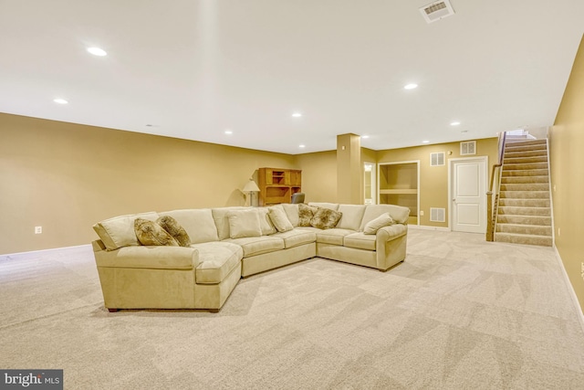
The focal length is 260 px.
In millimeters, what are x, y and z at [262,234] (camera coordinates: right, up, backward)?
(-456, -603, -4043)

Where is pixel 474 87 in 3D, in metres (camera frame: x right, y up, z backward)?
(2.28, 1.35, -3.29)

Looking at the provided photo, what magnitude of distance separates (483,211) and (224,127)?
6712 millimetres

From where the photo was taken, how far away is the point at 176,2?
1796mm

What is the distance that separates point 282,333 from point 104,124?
17.3 ft

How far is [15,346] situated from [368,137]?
6.40 meters

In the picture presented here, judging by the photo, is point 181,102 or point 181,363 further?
point 181,102

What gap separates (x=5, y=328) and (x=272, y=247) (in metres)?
2.61

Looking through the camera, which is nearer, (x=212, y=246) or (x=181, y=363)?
(x=181, y=363)

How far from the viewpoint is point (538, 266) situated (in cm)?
386

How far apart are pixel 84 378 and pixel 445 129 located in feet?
21.5

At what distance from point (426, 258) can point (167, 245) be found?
12.7 feet

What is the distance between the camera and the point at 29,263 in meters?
4.09

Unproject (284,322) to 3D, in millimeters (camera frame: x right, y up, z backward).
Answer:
(-67, -1099, -2262)

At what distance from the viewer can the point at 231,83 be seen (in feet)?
10.3

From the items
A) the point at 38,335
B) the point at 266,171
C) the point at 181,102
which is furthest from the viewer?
the point at 266,171

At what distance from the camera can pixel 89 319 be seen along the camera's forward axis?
7.73 feet

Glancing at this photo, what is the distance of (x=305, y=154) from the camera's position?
918 cm

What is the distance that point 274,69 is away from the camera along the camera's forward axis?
2.78 m

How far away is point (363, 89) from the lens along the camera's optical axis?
11.1ft

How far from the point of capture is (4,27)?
2.07 metres

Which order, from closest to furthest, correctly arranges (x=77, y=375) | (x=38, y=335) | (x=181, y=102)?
(x=77, y=375) < (x=38, y=335) < (x=181, y=102)
